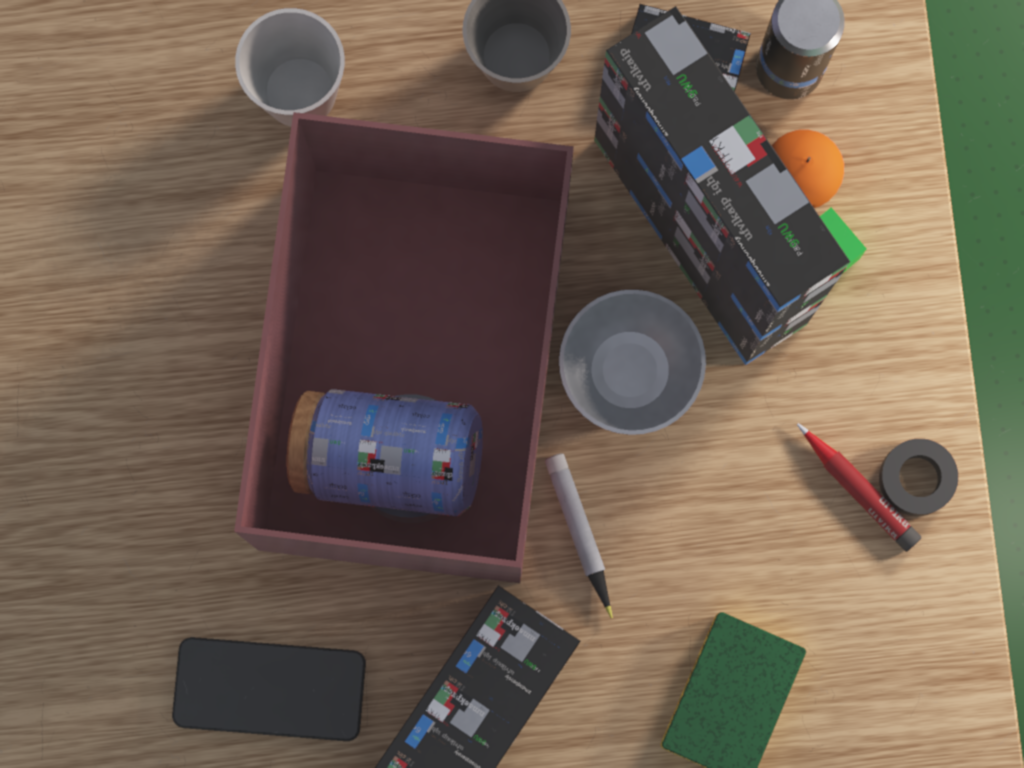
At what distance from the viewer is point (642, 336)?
197.1 centimetres

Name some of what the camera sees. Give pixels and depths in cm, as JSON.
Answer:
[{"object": "cup", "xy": [516, 40], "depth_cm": 200.4}]

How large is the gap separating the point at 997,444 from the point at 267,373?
1.04 m

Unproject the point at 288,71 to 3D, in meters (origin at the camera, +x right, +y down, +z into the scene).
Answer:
(-0.173, -0.242, 2.001)

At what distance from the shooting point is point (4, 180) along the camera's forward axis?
1.99 m

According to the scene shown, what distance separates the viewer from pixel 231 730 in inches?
75.82

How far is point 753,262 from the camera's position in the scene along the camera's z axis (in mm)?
1718

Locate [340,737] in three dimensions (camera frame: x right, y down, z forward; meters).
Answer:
(-0.128, 0.264, 1.925)

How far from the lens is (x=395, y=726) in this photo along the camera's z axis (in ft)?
6.34

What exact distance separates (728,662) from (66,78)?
680mm

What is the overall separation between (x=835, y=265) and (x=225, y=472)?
518 millimetres

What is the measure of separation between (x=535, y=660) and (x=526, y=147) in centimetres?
37.1

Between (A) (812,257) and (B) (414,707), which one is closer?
(A) (812,257)

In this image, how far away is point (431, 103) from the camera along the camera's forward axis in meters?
2.00

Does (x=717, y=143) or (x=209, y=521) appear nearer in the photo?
(x=717, y=143)

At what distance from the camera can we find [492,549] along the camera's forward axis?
195.0 cm

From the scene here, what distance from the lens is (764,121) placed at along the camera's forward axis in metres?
2.00

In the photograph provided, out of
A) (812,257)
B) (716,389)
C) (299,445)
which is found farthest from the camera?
(716,389)
